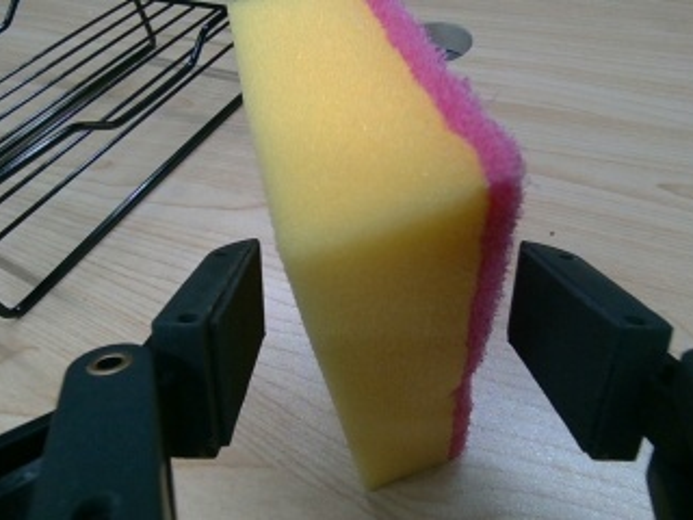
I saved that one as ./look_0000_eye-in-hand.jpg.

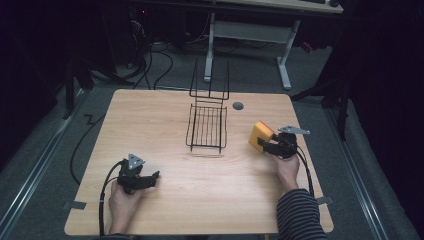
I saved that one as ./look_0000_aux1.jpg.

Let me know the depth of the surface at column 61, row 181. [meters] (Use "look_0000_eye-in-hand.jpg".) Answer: 0.25 m, roughly.
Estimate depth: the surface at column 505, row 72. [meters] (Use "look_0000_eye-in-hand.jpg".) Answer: It's about 0.25 m away.
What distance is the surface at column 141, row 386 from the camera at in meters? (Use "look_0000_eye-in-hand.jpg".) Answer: Around 0.06 m.
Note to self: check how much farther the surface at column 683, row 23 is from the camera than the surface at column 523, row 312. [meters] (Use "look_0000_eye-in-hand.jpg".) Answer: by 0.16 m
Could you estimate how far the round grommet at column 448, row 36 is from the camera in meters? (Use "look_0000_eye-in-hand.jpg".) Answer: Roughly 0.29 m from the viewpoint.
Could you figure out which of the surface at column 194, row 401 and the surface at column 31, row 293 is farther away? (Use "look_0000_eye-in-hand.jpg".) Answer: The surface at column 31, row 293 is the farther one.
